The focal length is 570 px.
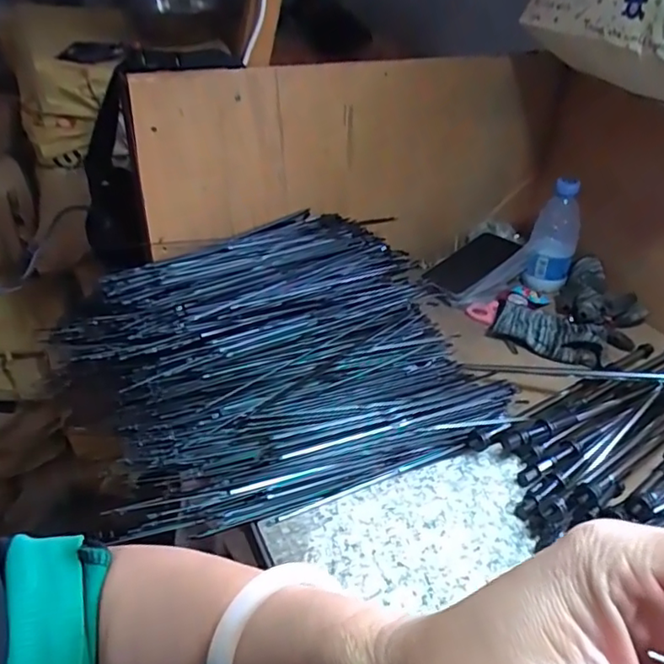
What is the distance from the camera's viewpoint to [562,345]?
0.69m

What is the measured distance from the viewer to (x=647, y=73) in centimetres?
57.0

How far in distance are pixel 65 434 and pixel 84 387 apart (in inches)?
6.97

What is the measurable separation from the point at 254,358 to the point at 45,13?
996 mm

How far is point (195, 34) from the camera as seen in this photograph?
973mm

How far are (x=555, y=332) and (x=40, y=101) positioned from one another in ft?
3.13

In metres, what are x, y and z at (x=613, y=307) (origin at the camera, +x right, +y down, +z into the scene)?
(0.362, -0.032, 0.728)

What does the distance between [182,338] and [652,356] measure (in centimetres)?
55.8

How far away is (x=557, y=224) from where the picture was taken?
794 mm

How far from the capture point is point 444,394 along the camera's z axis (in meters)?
0.56

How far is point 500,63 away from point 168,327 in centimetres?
51.5

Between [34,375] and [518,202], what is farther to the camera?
[34,375]

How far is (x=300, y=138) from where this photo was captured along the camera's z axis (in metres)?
0.66

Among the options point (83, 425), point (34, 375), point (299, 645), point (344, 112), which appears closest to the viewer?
point (299, 645)

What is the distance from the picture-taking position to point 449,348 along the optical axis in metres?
0.61

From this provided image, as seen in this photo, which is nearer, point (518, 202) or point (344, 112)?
point (344, 112)

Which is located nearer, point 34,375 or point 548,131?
point 548,131

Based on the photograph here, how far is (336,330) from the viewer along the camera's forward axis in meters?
0.60

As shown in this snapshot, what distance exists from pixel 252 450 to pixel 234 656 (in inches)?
11.78

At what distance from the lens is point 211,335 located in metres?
0.57

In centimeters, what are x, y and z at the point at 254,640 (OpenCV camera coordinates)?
(-2.8, 11.2, 20.6)

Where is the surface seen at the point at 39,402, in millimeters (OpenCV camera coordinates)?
(-652, 157, 1261)

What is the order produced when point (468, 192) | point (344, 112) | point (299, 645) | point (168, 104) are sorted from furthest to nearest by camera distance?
1. point (468, 192)
2. point (344, 112)
3. point (168, 104)
4. point (299, 645)
